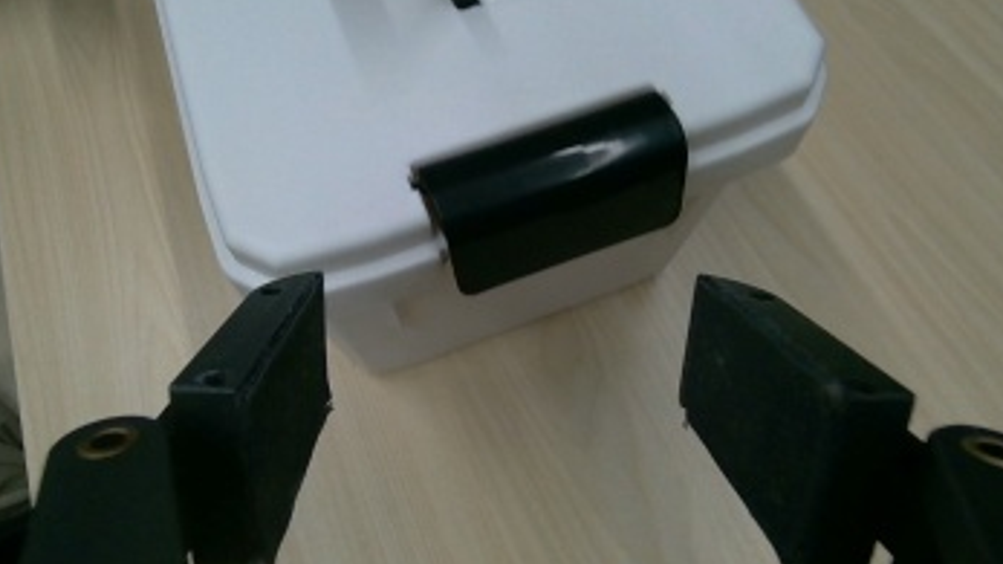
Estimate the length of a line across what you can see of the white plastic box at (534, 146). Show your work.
Physical span ~ 17.0 cm
Edge pixels: (189, 146), (793, 146)
Apparent span = 793 - 189 = 604 px
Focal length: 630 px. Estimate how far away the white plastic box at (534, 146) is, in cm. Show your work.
Distance = focal length * physical span / apparent span = 630 * 17.0 / 604 = 17.7 cm
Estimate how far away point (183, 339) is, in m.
0.302
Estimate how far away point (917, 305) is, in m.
0.290
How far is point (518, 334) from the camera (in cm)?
29.4
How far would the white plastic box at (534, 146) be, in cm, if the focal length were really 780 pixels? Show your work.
Distance = focal length * physical span / apparent span = 780 * 17.0 / 604 = 22.0 cm
